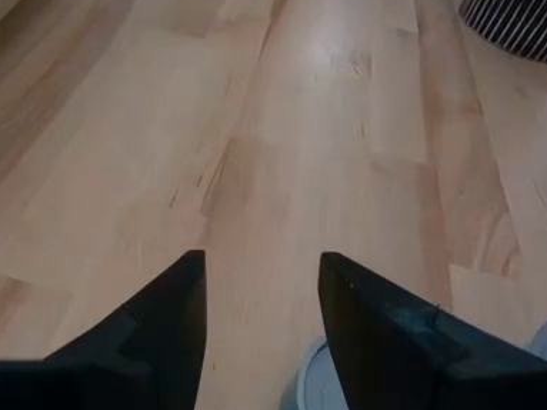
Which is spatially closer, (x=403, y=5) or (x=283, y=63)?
(x=283, y=63)

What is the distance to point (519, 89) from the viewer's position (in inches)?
16.69

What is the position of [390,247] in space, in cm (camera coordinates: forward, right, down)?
(27.1, 6.6, 2.4)

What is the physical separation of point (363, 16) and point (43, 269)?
0.381 meters

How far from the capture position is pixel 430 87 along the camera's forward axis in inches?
15.57

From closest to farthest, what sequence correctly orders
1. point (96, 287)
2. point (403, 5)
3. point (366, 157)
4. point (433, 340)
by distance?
point (433, 340)
point (96, 287)
point (366, 157)
point (403, 5)

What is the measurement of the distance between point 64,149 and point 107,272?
0.296 ft

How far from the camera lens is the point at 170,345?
0.065m

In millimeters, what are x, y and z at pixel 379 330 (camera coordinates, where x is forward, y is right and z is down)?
(77, 17, 20)

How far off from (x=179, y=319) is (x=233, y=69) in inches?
12.14

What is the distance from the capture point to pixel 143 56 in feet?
1.116

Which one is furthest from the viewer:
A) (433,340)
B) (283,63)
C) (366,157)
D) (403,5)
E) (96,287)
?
(403,5)

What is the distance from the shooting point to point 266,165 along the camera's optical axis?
293 mm

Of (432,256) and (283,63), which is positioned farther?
(283,63)

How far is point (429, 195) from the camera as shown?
30.8 centimetres

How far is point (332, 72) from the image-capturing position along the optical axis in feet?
1.245

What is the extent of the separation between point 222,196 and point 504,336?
0.544ft

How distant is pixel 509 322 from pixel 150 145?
22.5 centimetres

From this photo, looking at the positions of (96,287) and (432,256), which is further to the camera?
(432,256)

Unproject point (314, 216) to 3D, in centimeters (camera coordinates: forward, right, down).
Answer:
(27.3, 2.3, 0.7)

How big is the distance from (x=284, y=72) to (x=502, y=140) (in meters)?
0.173

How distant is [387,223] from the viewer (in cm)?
28.3

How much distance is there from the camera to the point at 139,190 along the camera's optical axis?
257 millimetres
